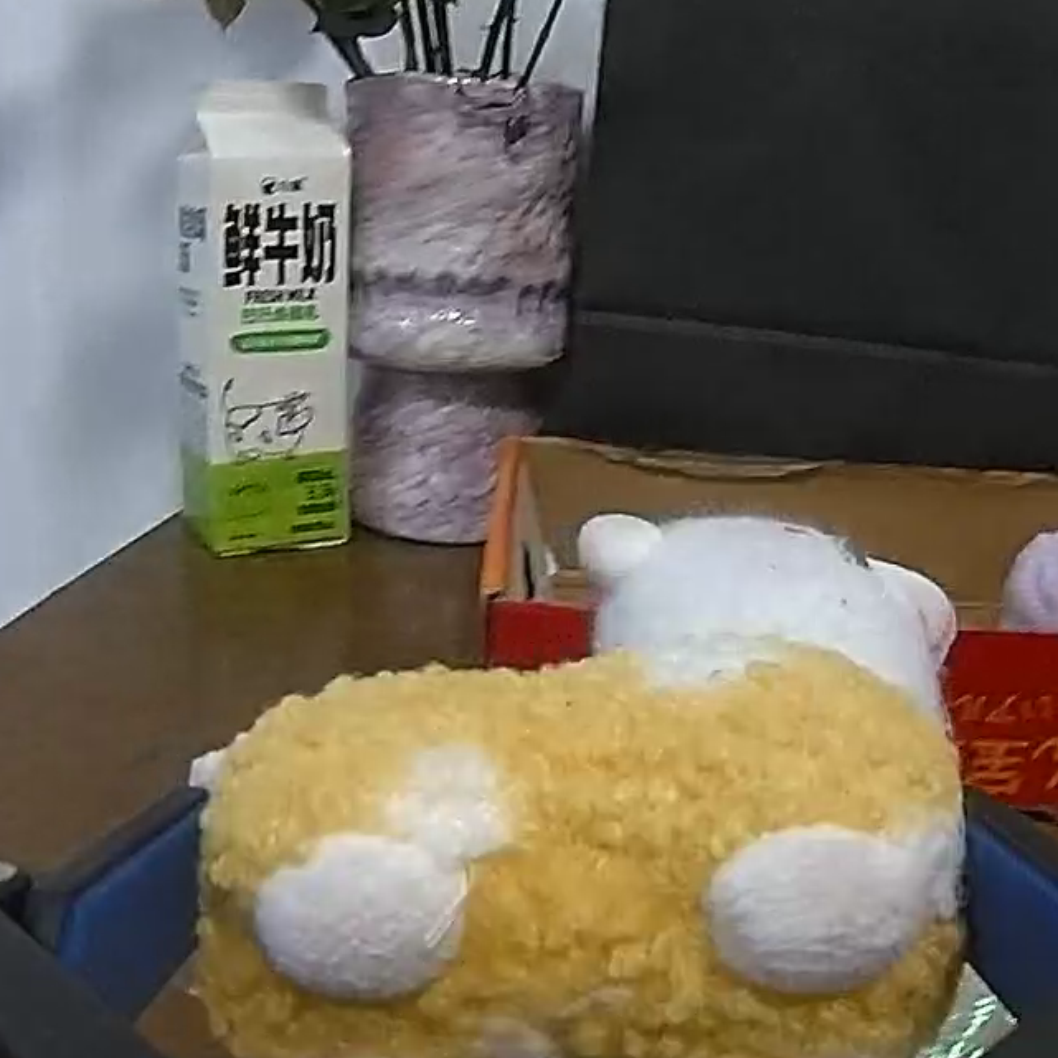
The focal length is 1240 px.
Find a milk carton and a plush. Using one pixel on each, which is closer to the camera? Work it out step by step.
Milk carton: pixel (259, 188), depth ≈ 55.9 cm
Plush: pixel (672, 865), depth ≈ 12.0 cm
Compare the depths: 12.0 < 55.9
Answer: plush
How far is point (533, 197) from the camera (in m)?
0.60
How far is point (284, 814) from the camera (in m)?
0.12
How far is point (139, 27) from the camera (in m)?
0.71
